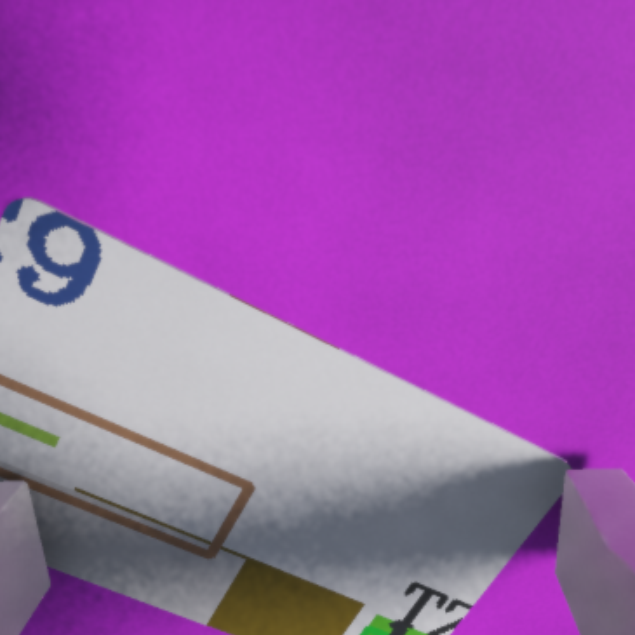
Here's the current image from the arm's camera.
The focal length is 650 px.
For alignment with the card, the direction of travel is left.
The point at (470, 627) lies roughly 0.037 m from the fingertips.
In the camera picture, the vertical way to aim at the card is up.
